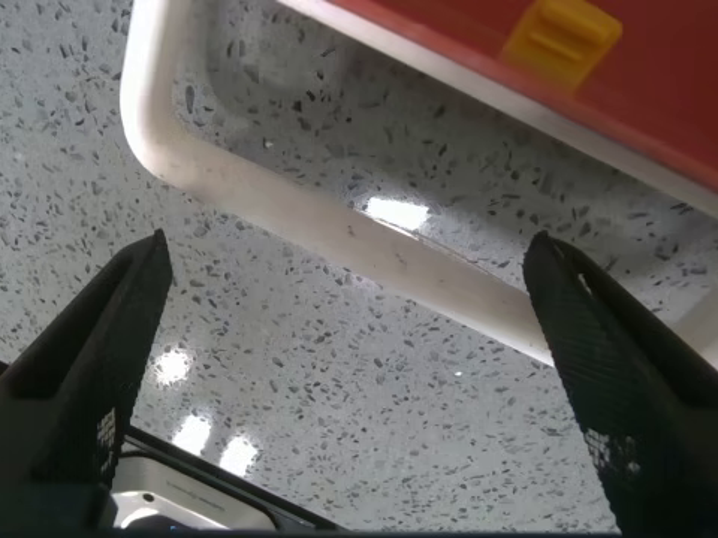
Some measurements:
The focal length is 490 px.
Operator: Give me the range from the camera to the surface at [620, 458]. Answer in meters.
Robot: Its depth is about 0.089 m.
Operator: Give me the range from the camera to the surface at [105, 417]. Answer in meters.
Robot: Its depth is about 0.088 m.
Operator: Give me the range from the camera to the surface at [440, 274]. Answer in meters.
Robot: Its depth is about 0.143 m.
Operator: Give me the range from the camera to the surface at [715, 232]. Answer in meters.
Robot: Its depth is about 0.142 m.
